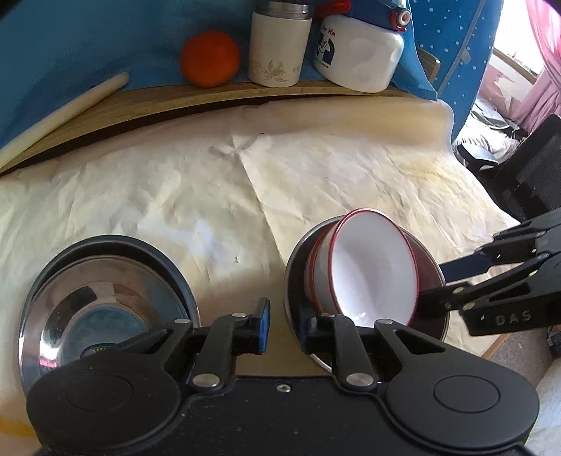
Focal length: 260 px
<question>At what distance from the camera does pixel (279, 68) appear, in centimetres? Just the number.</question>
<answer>25.0</answer>
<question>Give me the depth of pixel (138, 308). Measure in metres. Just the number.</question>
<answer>0.173</answer>
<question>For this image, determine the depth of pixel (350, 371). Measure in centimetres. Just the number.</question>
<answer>6.3</answer>
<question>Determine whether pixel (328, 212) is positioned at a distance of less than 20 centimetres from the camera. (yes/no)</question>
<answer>no</answer>
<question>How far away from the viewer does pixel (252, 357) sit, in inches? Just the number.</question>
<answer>7.0</answer>
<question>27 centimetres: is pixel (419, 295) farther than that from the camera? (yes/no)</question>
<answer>no</answer>
